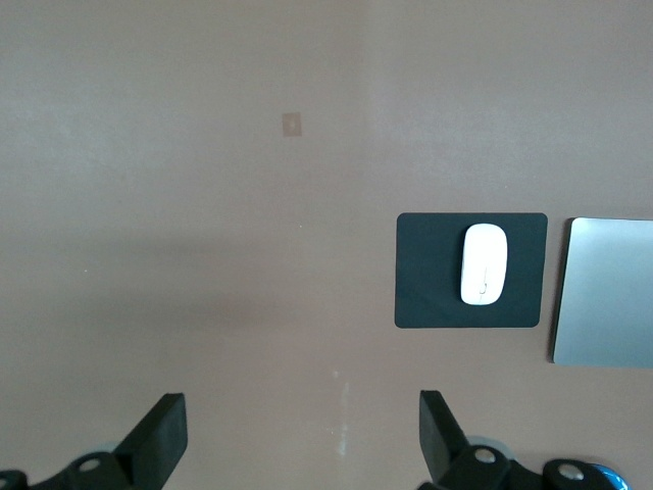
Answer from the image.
How far would my fingertips travel in a straight line to get to the mouse? (Unit: millimeters)
440

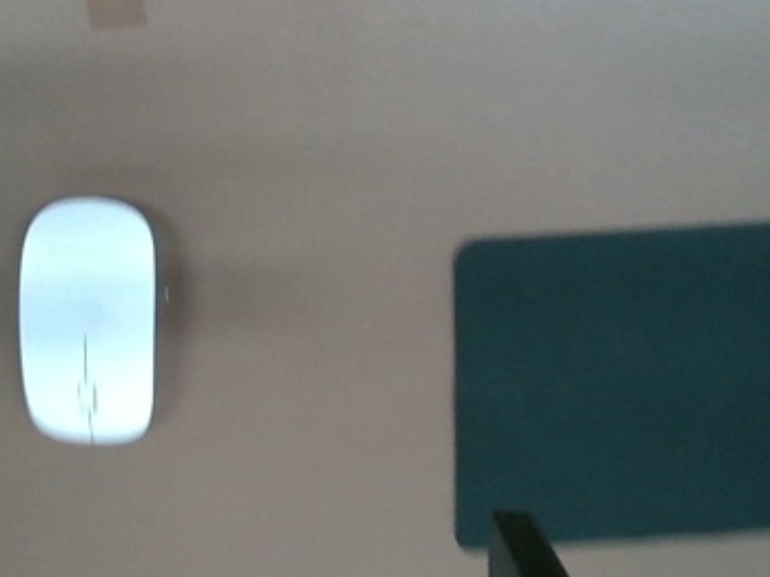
How far would my fingertips travel in a straight line to get to the mouse? (Unit: millimeters)
231

